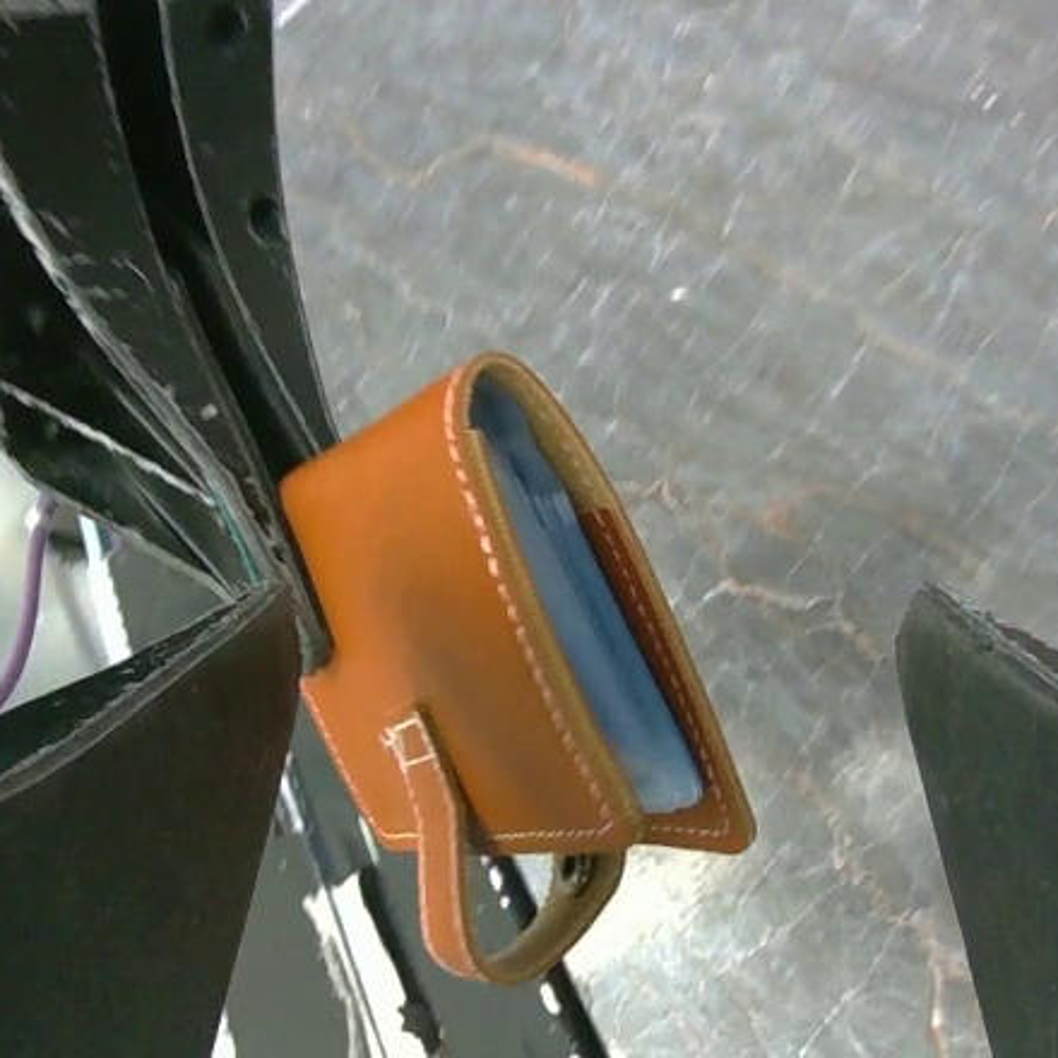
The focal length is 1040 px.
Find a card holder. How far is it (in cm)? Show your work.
Location: (510, 708)
Edge pixels: (373, 423), (610, 896)
Apparent span = √((610 − 373)² + (896 − 423)²) = 529 px
Physical span ≈ 8.0 cm
Depth = focal length × physical span ÷ apparent span = 1040 × 8.0 ÷ 529 = 15.7 cm
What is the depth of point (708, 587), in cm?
34.8
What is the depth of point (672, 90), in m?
0.451
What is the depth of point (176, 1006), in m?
0.105
